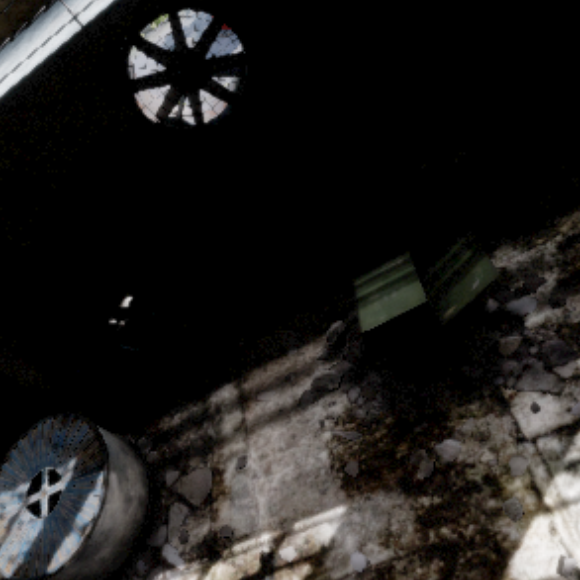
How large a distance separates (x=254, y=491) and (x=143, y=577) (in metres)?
1.69

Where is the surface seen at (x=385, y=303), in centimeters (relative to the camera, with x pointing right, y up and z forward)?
(95, -18, 685)

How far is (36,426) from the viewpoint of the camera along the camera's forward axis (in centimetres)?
791

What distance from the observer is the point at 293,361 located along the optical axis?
8073mm

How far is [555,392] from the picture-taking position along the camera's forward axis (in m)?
6.16

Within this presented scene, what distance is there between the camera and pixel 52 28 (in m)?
8.41

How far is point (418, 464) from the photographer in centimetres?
633

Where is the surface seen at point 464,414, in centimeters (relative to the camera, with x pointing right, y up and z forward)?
(166, -126, 645)

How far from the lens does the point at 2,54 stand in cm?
946

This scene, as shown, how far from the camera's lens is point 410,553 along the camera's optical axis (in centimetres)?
579

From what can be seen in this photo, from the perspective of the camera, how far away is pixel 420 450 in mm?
6414

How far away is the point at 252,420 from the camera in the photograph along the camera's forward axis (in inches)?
306

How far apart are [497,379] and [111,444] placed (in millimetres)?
4420

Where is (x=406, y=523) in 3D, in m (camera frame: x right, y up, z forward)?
(1.06, -2.22, 5.99)
